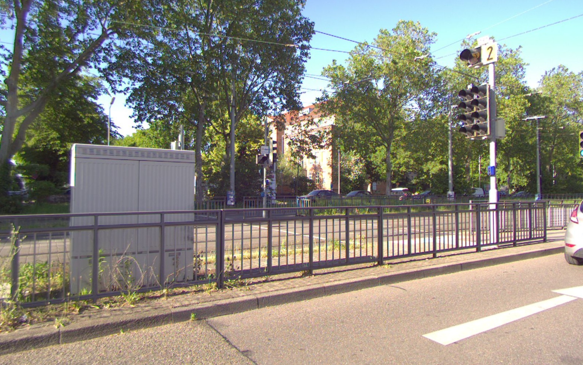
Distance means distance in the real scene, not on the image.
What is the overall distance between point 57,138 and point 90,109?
5.57 metres

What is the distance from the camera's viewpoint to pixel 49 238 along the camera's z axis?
878 cm

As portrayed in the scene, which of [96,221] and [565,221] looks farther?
[565,221]

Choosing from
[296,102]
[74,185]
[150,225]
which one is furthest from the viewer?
[296,102]

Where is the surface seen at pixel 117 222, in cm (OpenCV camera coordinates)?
(-190, 42, 395)

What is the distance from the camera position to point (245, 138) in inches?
1799

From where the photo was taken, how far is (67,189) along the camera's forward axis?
3.87m

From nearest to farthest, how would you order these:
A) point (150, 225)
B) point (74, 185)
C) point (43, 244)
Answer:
point (74, 185)
point (150, 225)
point (43, 244)

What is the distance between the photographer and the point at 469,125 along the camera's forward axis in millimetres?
8597

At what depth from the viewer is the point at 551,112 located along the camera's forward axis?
57.1 metres

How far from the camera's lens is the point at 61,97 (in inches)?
1358

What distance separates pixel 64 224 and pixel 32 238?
6.51 meters

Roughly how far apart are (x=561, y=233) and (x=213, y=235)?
7444 millimetres

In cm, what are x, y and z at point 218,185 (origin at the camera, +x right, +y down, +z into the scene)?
(-508, 19, 2525)

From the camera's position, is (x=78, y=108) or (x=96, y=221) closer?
(x=96, y=221)

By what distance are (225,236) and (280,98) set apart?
748 inches

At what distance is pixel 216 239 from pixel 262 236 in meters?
1.16

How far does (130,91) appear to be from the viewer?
68.8 ft

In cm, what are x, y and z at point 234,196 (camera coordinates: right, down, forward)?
(-386, 90, 2459)

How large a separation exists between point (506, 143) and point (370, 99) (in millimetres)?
24010

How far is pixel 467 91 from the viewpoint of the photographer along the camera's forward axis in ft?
27.8

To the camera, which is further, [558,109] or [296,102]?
[558,109]

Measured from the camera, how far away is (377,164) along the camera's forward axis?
202 feet
